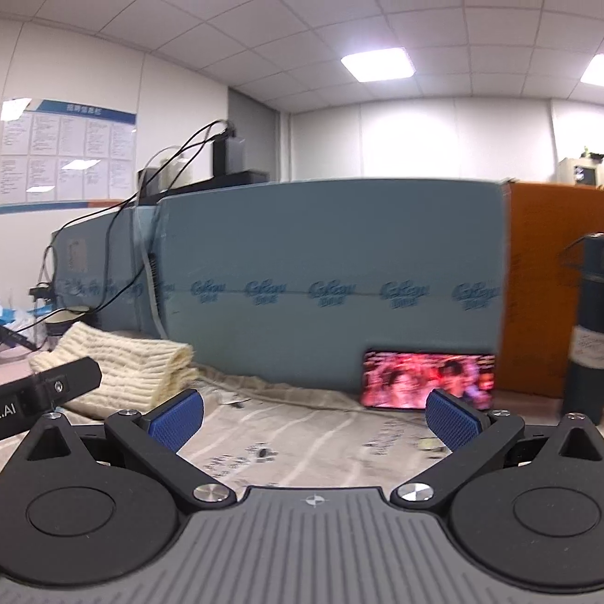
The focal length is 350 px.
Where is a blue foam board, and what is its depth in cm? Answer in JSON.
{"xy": [334, 279], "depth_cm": 41.6}
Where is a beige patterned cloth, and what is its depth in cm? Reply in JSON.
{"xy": [306, 446], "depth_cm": 31.8}
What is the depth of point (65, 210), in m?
1.816
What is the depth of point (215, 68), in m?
2.656
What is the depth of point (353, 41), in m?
2.269
